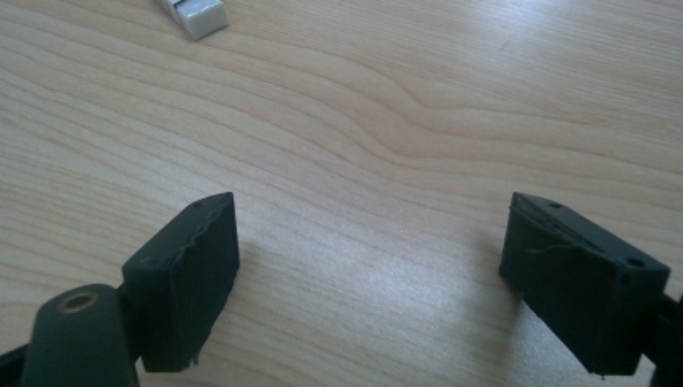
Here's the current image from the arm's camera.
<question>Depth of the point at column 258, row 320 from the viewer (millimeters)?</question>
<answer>96</answer>
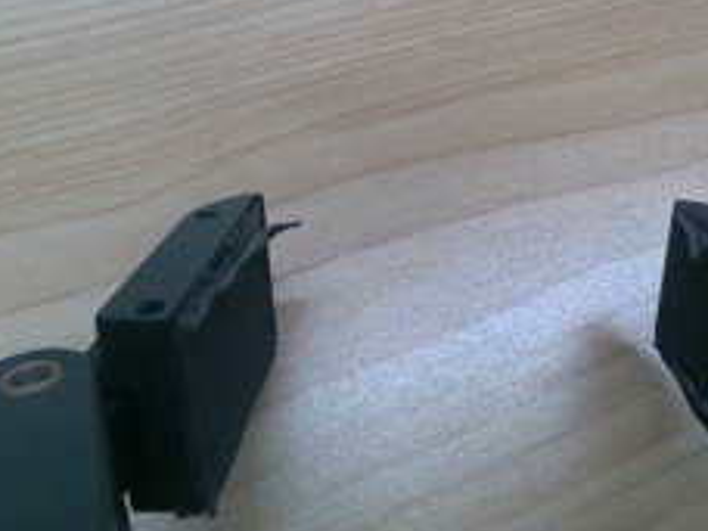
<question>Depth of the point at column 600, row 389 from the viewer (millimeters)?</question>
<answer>102</answer>
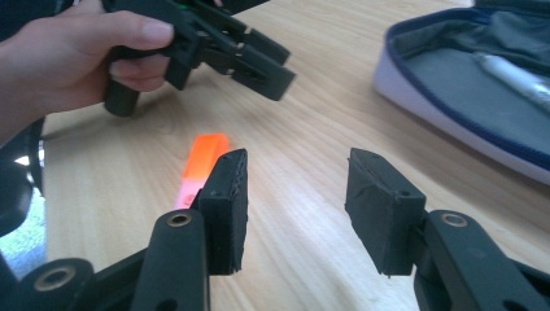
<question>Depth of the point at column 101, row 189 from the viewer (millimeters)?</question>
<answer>197</answer>
